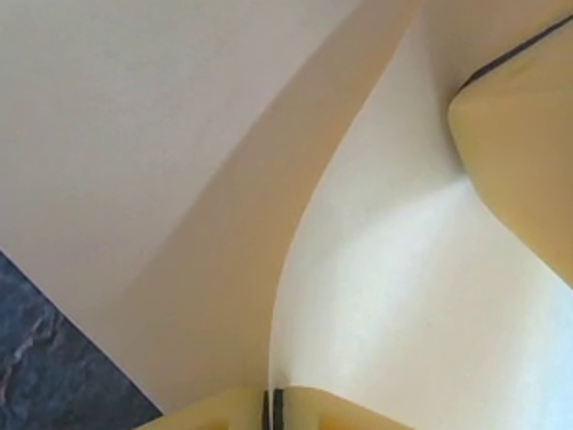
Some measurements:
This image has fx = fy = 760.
Estimate the distance from the camera to the point at column 444, row 2. Tell me briefly. -> I'd estimate 9.5 cm.
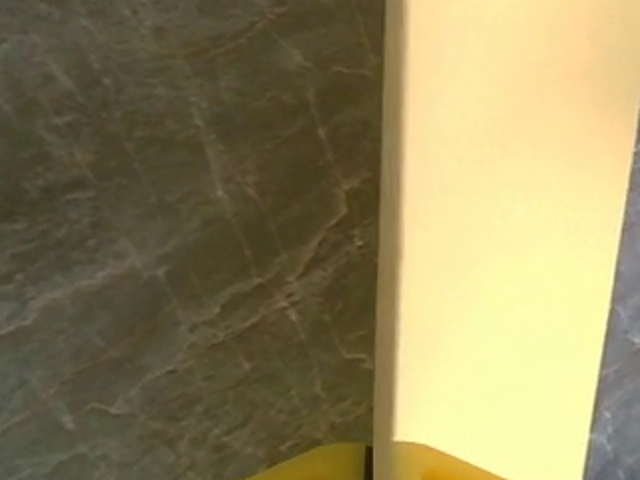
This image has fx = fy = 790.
Estimate the distance from the camera to the point at column 313, row 69. Tell me briefly. -> I'd estimate 13.5 cm.
